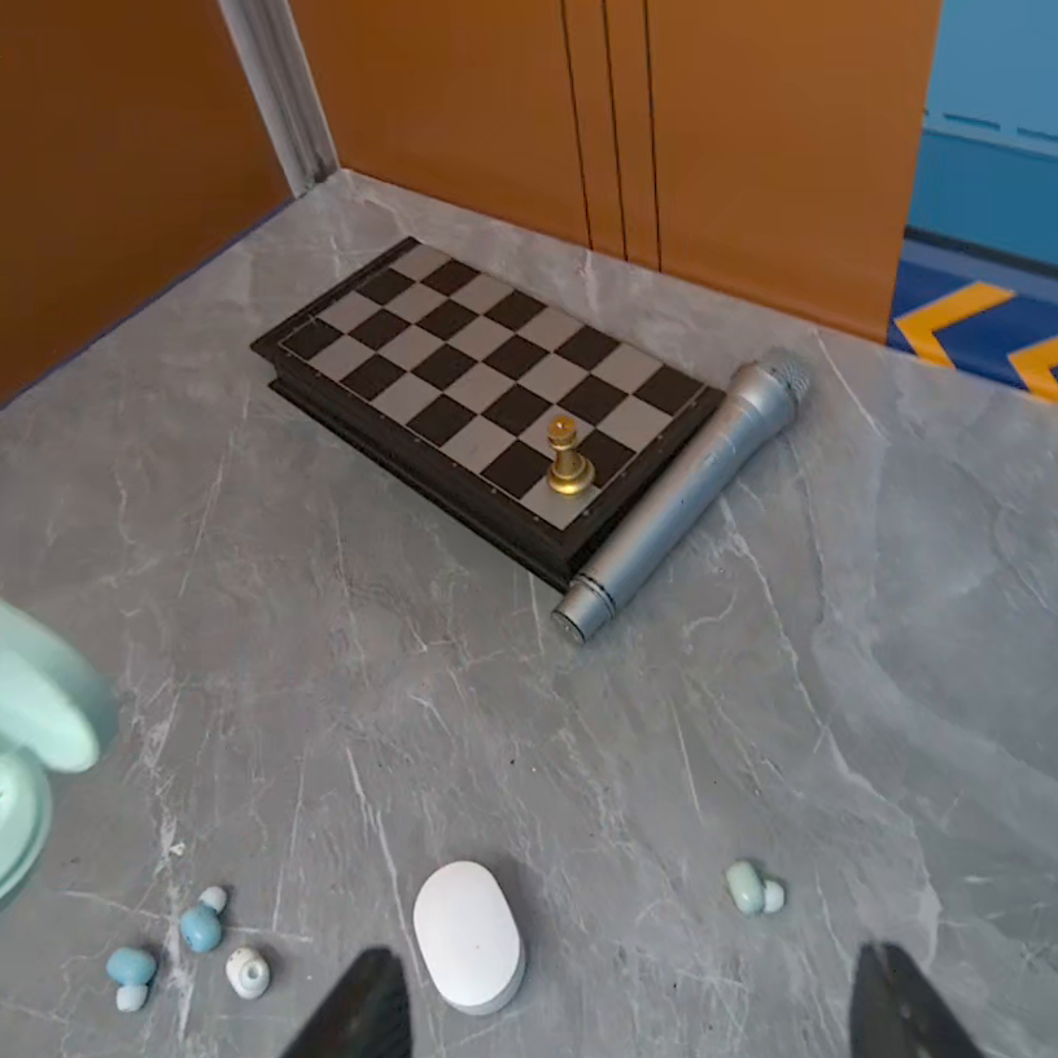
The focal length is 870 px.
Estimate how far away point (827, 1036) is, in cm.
36.9
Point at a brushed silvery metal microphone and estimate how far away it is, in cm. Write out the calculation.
Location: (765, 393)
Opposite edges: (560, 620), (799, 357)
Size in the image = √((799 − 560)² + (620 − 357)²) = 355 px
Real size ≈ 22.6 cm
Distance = focal length × real size / size in the image = 870 × 22.6 / 355 = 55.4 cm
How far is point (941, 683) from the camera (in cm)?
46.7
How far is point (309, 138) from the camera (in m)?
0.887
